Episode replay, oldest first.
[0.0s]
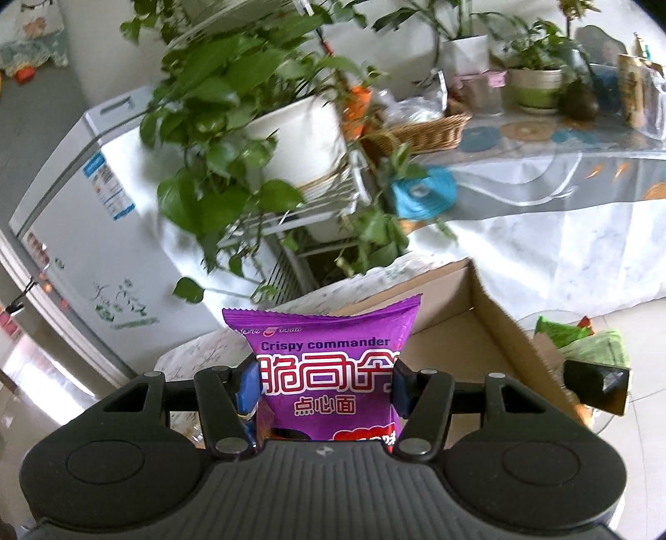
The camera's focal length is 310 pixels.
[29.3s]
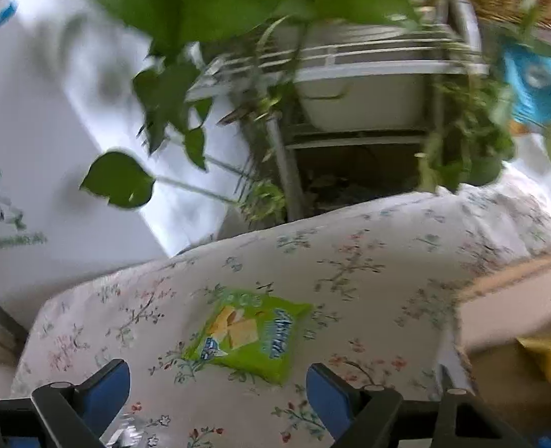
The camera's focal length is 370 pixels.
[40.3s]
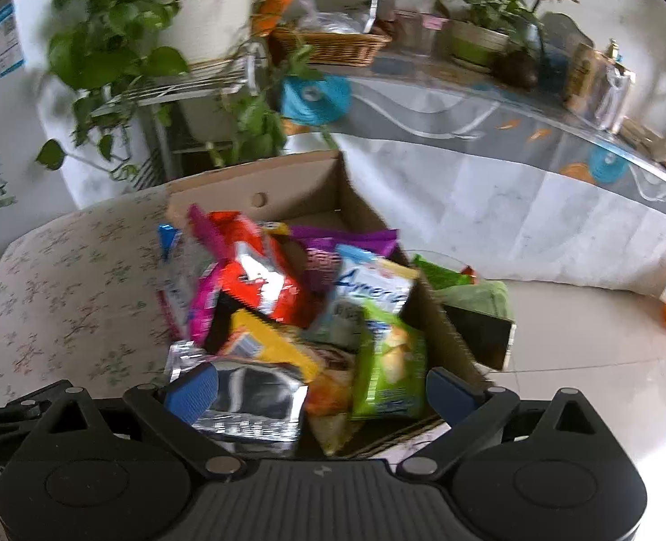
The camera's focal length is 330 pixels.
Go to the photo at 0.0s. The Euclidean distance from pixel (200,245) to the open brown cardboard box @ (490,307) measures 46.4 centimeters.
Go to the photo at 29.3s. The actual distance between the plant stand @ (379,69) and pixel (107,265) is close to 34.0 centimeters.
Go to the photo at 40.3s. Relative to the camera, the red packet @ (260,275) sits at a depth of 22.6 centimeters.
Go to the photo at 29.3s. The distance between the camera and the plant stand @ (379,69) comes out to 23.7 centimeters.
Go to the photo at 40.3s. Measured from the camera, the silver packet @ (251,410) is 16.6 centimeters away.
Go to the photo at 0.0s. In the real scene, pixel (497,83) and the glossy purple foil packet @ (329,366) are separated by 65.2 centimeters, point to point.
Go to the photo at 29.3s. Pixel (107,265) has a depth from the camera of 39.2 centimeters.
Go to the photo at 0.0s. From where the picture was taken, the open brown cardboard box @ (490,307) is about 30.8 centimeters away.
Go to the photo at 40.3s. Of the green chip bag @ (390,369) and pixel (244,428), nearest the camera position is pixel (244,428).
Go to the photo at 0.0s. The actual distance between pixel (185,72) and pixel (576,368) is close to 72.4 centimeters.
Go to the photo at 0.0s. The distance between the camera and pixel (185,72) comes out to 28.6 centimeters.
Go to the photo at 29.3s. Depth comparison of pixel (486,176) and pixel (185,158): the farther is pixel (185,158).
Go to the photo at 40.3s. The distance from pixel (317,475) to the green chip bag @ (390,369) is 17.0 centimeters.
